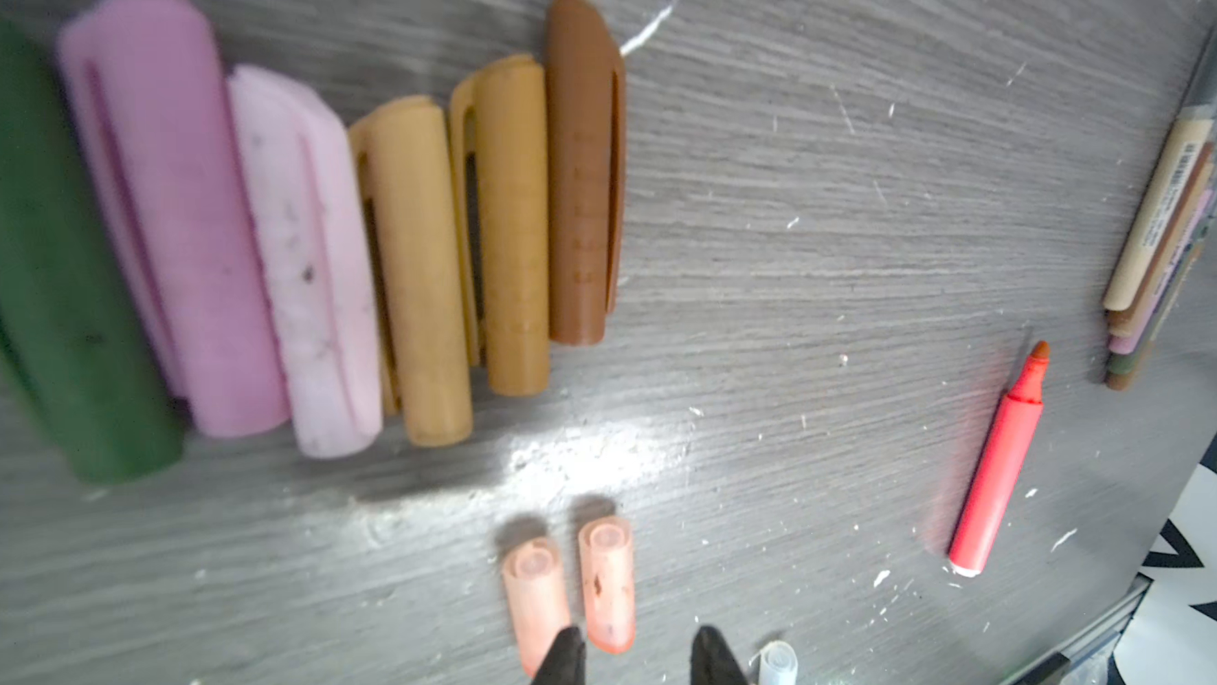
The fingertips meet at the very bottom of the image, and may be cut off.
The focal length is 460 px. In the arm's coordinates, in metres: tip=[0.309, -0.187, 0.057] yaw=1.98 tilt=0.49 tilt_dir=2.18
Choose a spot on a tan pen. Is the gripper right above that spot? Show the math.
Tan pen: pixel (1167, 206)
Going straight down, the gripper lands at: (563, 542)
Error right in the picture ≈ 0.293 m
Error up in the picture ≈ 0.080 m
Picture right, in the arm's axes = (cos(yaw), sin(yaw)) = (cos(1.98), sin(1.98)) = (-0.398, 0.917)
Picture up, in the arm's axes = (-sin(yaw), cos(yaw)) = (-0.917, -0.398)
Move = error right * picture right + error up * picture up = 0.293 * (-0.398, 0.917) + 0.080 * (-0.917, -0.398) = (-0.190, 0.237) m
Target = tip + move = (0.309, -0.187) + (-0.190, 0.237) = (0.119, 0.050) m
Distance to move = sqrt((-0.190)^2 + 0.237^2) = 0.304 m
Lined up (within 0.02 m)? 0.304 >= 0.02, so no
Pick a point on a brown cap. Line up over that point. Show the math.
Brown cap: pixel (583, 206)
Going straight down, the gripper lands at: (563, 542)
Error right in the picture ≈ 0.004 m
Error up in the picture ≈ 0.081 m
Picture right, in the arm's axes = (cos(yaw), sin(yaw)) = (cos(1.98), sin(1.98)) = (-0.398, 0.917)
Picture up, in the arm's axes = (-sin(yaw), cos(yaw)) = (-0.917, -0.398)
Move = error right * picture right + error up * picture up = 0.004 * (-0.398, 0.917) + 0.081 * (-0.917, -0.398) = (-0.076, -0.029) m
Target = tip + move = (0.309, -0.187) + (-0.076, -0.029) = (0.233, -0.216) m
Distance to move = sqrt((-0.076)^2 + (-0.029)^2) = 0.081 m
Lined up before moving (within 0.02 m)? 0.081 >= 0.02, so no
